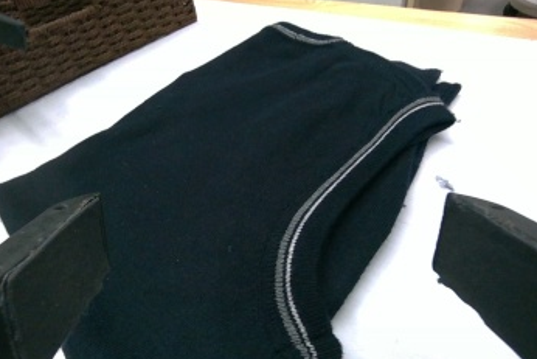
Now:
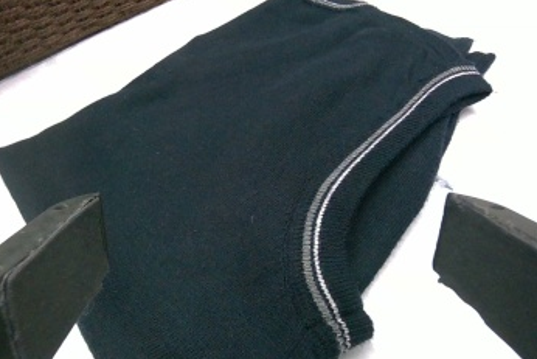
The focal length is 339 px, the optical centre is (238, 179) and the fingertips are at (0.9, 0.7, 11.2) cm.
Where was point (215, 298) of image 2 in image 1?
[193, 325]
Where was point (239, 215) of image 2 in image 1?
[218, 245]
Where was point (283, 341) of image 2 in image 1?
out of view
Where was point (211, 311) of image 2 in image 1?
[189, 338]
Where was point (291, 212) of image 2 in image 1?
[265, 241]
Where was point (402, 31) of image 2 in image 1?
[373, 66]
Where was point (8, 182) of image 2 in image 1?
[4, 217]
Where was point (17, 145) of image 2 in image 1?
[14, 181]
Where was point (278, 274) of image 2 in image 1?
[252, 301]
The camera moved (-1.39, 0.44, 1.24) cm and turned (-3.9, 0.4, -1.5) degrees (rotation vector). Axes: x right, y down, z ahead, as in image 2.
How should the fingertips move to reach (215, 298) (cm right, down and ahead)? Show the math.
Same point in image 1: (193, 325)
Lens distortion: small
Corrected for the turn = (193, 325) rotated by (3.9, -0.4, 1.5) degrees = (188, 297)
Disparity in x = 188 - 215 = -27 px
Pixels from centre = 188 - 238 = -50 px
Depth = (focal length × move right - pixels from centre × move ahead) / disparity = (339 × (-1.39) - (-50) × 1.24) / (-27) = (-471.21 - (-62)) / (-27) = -409.21 / (-27) = 15.2 cm
Right of the camera = (x - centre x) × depth / focal length = (215 - 238) × 15.2 / 339 = -1.0 cm
Down from the camera = (y - centre y) × depth / focal length = (298 - 179) × 15.2 / 339 = 5.3 cm
Offset = (right, down, depth) - fingertips = (-1.0, 5.3, 15.2) - (0.9, 0.7, 11.2) = (-1.9, 4.6, 4.0) cm
Between the fingers? no
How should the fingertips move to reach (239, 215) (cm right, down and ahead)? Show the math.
Same point in image 1: (218, 245)
Lens distortion: small
Corrected for the turn = (218, 245) rotated by (3.9, -0.4, 1.5) degrees = (214, 221)
Disparity in x = 214 - 239 = -25 px
Pixels from centre = 214 - 238 = -24 px
Depth = (focal length × move right - pixels from centre × move ahead) / disparity = (339 × (-1.39) - (-24) × 1.24) / (-25) = (-471.21 - (-29.76)) / (-25) = -441.45 / (-25) = 17.7 cm
Right of the camera = (x - centre x) × depth / focal length = (239 - 238) × 17.7 / 339 = 0.1 cm
Down from the camera = (y - centre y) × depth / focal length = (215 - 179) × 17.7 / 339 = 1.9 cm
Offset = (right, down, depth) - fingertips = (0.1, 1.9, 17.7) - (0.9, 0.7, 11.2) = (-0.8, 1.2, 6.5) cm
Between the fingers? no
